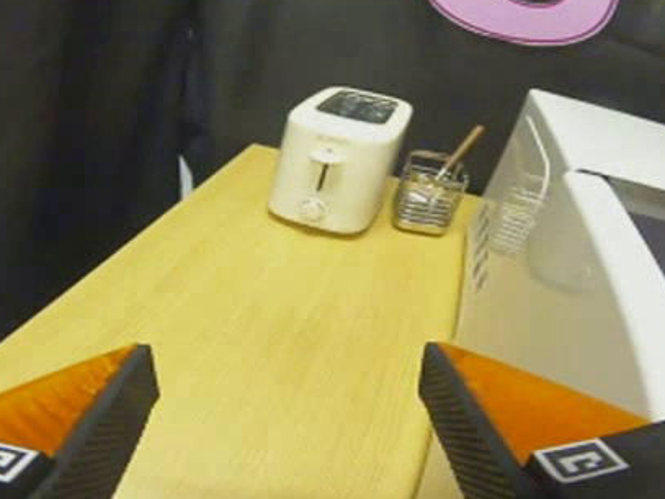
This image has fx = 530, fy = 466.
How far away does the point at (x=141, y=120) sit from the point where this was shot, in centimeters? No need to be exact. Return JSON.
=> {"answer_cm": 69}
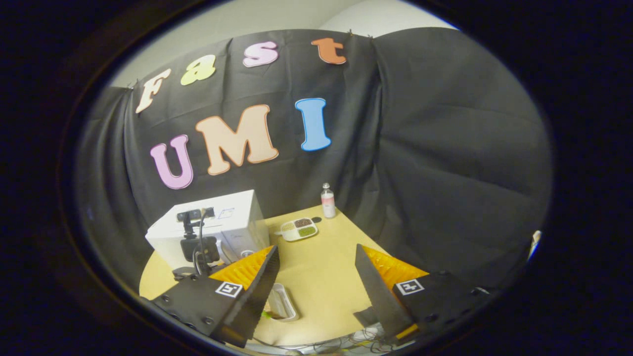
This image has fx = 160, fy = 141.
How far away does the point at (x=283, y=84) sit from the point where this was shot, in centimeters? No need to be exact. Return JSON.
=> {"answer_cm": 65}
